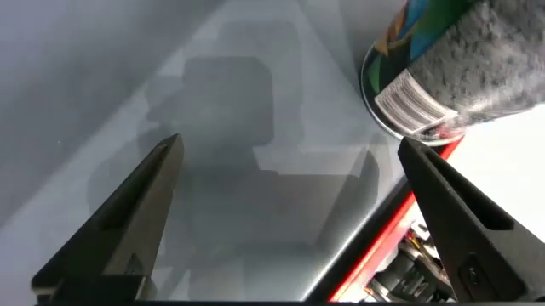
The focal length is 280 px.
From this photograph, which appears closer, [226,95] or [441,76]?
[441,76]

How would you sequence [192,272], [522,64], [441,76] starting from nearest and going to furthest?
[522,64]
[441,76]
[192,272]

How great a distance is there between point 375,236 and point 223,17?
14.6 cm

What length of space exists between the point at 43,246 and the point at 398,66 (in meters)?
0.188

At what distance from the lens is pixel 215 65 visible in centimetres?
15.5

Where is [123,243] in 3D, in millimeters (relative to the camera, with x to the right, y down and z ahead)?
(-40, 23, 75)

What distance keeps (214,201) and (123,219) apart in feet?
0.197

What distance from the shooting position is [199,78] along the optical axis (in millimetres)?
154

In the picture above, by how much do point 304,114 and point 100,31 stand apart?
0.414ft

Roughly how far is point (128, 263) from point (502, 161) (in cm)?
18.9

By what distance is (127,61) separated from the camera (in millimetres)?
157

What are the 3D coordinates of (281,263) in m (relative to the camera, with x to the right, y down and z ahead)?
(0.005, 0.053, 0.138)

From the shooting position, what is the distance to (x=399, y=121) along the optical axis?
5.18 inches

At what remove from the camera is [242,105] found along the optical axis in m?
0.151

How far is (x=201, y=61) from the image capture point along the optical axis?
0.511 feet

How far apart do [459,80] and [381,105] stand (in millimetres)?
46

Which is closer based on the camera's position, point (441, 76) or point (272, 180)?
point (441, 76)

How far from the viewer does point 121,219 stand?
0.086 metres

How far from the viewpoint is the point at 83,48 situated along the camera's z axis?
0.519 feet

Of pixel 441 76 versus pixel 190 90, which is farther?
pixel 190 90

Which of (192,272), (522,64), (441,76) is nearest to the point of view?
(522,64)

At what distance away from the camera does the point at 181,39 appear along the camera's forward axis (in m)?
0.158

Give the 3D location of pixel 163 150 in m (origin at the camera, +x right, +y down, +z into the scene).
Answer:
(-0.044, -0.003, 0.115)
